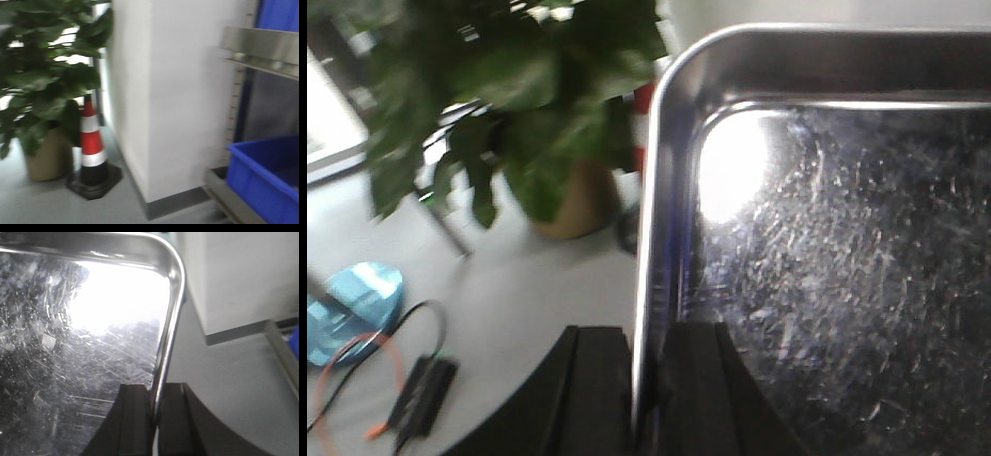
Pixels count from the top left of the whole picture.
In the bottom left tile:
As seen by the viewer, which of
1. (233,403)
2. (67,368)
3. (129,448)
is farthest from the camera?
(233,403)

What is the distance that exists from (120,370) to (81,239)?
0.343ft

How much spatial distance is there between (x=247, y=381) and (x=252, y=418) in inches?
6.10

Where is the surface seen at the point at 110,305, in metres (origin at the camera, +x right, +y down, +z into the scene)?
(-0.024, -0.019, 0.144)

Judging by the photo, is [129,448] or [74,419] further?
[74,419]

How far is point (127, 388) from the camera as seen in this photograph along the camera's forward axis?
10.6 cm

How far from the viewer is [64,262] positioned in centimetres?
16.6

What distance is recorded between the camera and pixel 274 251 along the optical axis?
2.541 feet

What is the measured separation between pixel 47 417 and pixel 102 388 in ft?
0.132

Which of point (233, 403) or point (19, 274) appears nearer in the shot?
point (19, 274)

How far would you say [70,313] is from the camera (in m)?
0.147

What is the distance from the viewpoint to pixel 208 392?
3.401 feet

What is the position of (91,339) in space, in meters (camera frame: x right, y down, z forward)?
(-0.035, 0.002, 0.142)

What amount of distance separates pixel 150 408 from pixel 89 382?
0.057m

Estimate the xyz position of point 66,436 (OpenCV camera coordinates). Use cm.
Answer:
(-5.3, 6.5, 15.0)

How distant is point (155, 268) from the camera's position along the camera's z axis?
0.176m

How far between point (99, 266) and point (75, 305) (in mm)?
34

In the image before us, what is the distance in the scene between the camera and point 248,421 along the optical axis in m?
1.007

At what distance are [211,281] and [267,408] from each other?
23.89 inches

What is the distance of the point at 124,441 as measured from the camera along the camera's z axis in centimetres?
7.5

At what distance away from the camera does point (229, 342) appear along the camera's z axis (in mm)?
1201

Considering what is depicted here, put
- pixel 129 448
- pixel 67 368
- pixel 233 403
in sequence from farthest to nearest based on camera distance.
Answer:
pixel 233 403 → pixel 67 368 → pixel 129 448

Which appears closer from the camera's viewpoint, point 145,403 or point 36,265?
point 145,403
